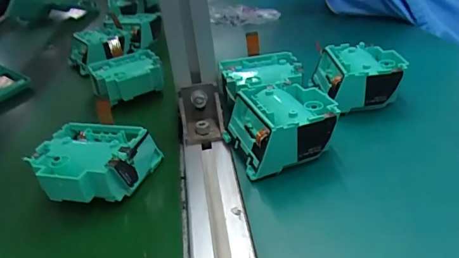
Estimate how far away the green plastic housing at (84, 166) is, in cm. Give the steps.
Edges: (22, 157), (159, 163)
Real size ≈ 10.6 cm
Size in the image = √((159 − 22)² + (163 − 157)²) = 137 px
Focal length ≈ 400 px
Depth = focal length × real size ÷ size in the image = 400 × 10.6 ÷ 137 = 30.9 cm
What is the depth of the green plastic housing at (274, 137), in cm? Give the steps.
Edges: (227, 127), (335, 127)
Real size ≈ 8.7 cm
Size in the image = 335 − 227 = 108 px
Depth = focal length × real size ÷ size in the image = 400 × 8.7 ÷ 108 = 32.2 cm
